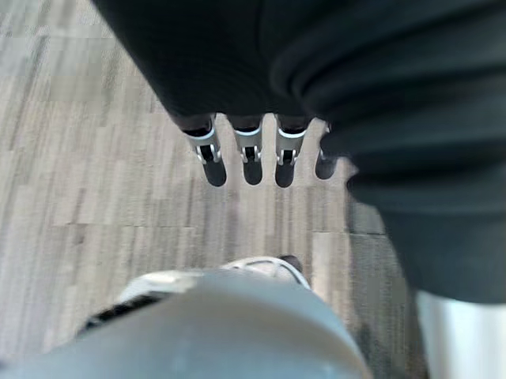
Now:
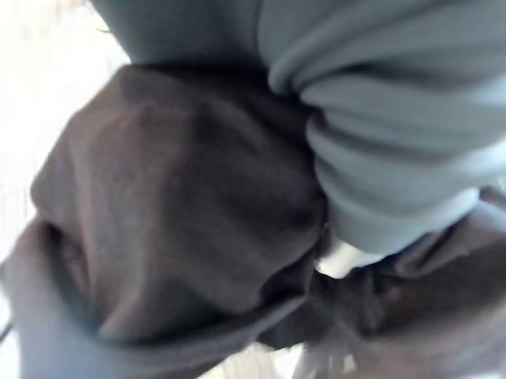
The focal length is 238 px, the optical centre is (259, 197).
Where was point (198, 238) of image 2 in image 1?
out of view
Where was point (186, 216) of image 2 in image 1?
out of view
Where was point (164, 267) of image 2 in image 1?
out of view
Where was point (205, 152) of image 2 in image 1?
out of view
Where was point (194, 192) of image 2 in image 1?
out of view
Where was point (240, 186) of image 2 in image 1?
out of view
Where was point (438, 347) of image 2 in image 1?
out of view
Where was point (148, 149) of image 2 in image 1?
out of view
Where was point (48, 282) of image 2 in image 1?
out of view
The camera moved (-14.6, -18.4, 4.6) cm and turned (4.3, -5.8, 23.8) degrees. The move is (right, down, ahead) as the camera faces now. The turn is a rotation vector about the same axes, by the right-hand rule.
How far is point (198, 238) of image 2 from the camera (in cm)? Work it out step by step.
Same point in image 1: out of view, so can't triangulate
Depth ≈ 7.0 cm
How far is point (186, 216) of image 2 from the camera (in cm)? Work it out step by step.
Same point in image 1: out of view, so can't triangulate
Depth ≈ 6.9 cm
